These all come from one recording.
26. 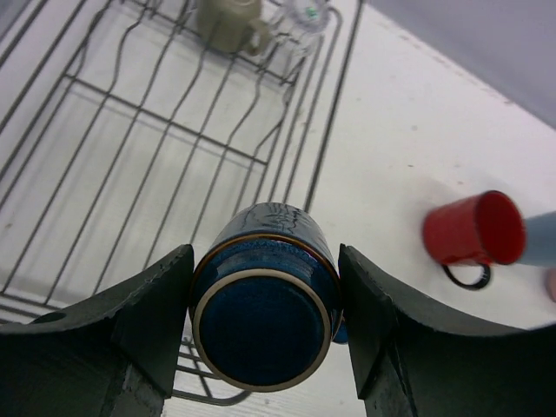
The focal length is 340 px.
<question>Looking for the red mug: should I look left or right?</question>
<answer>Right.</answer>
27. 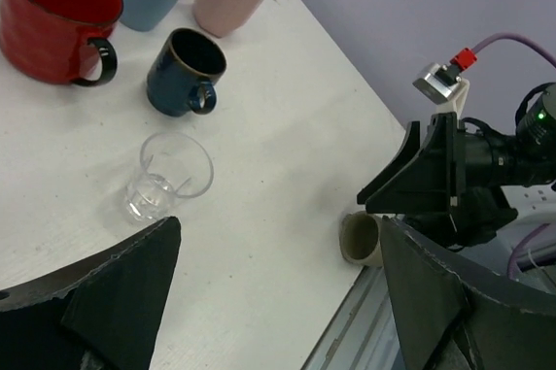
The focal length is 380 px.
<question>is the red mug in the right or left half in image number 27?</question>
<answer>Left.</answer>
